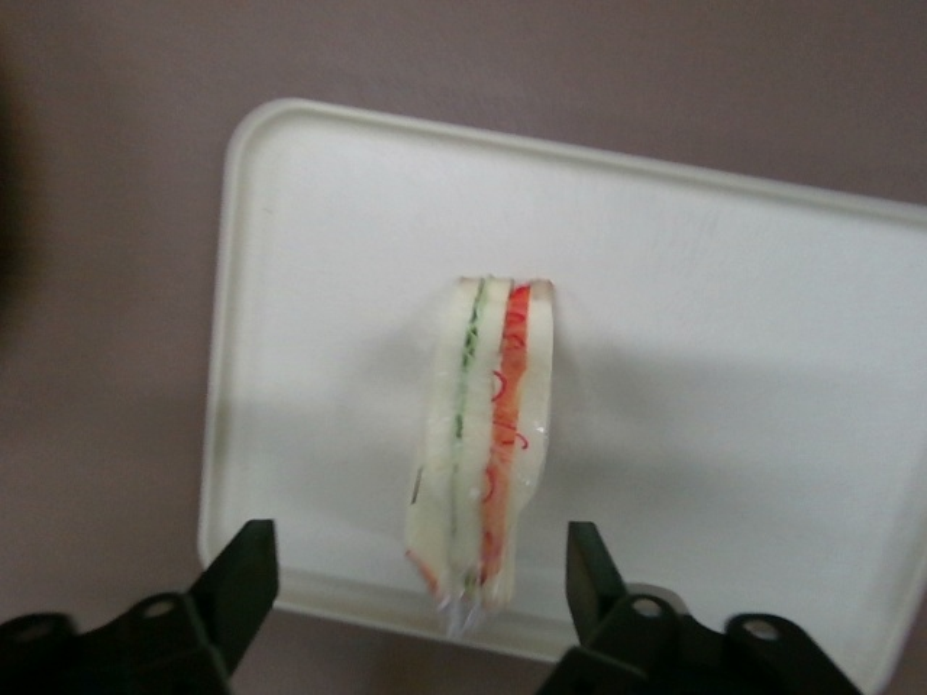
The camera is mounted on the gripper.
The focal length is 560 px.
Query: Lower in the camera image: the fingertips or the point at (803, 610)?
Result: The point at (803, 610)
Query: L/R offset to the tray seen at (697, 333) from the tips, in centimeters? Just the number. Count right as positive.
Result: +12.7
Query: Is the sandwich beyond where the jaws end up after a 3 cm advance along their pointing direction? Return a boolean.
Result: True
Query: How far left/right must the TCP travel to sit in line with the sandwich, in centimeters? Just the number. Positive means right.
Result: +1.9
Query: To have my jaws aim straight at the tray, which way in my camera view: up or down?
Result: up
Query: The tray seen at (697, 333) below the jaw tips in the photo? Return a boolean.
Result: False
